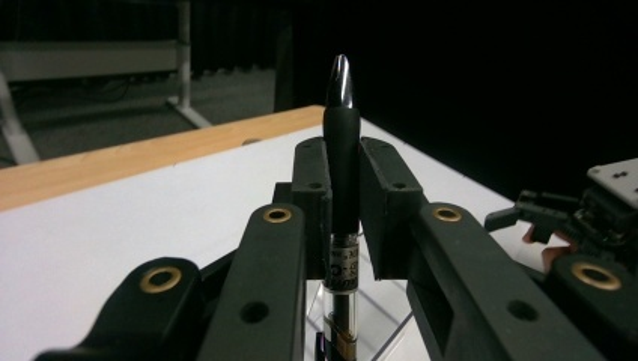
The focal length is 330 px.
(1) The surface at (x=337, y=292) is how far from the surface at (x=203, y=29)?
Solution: Roughly 239.9 cm
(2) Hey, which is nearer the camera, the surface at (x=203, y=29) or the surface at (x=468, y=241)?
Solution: The surface at (x=468, y=241)
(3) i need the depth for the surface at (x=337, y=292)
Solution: Roughly 10.5 cm
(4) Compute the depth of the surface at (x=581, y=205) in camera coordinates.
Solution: Roughly 33.3 cm
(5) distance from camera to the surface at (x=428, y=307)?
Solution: Roughly 7.3 cm
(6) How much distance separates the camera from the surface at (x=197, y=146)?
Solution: Roughly 49.9 cm
